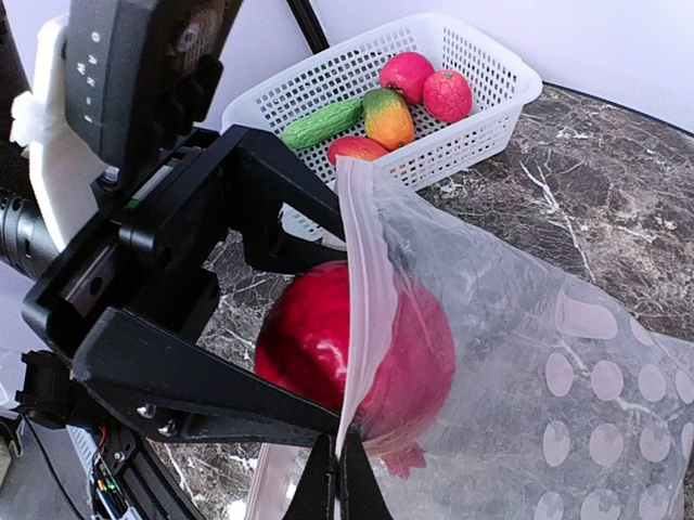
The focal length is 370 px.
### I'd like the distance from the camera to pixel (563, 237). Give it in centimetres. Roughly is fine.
Estimated at 33 centimetres.

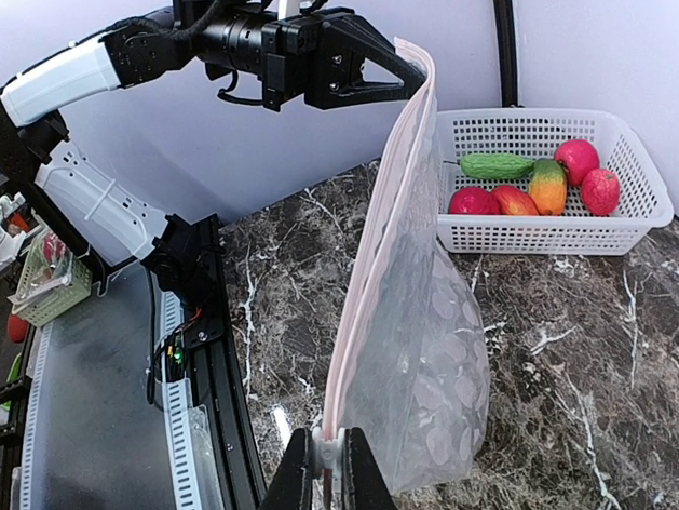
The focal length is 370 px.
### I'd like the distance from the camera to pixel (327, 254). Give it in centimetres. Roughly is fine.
Estimated at 57 centimetres.

